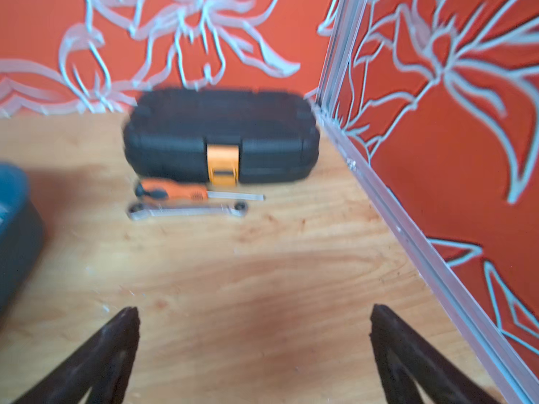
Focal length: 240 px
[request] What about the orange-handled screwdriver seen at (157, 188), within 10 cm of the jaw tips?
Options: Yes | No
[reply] No
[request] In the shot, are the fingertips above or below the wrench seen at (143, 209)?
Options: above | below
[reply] below
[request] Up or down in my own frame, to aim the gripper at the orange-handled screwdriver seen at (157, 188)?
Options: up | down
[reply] down
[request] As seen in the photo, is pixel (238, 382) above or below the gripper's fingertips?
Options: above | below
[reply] below
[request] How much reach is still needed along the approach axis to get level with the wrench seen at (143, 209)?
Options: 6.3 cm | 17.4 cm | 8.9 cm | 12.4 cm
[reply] 17.4 cm
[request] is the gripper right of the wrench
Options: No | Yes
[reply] Yes
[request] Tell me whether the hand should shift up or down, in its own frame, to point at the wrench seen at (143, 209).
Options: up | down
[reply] down
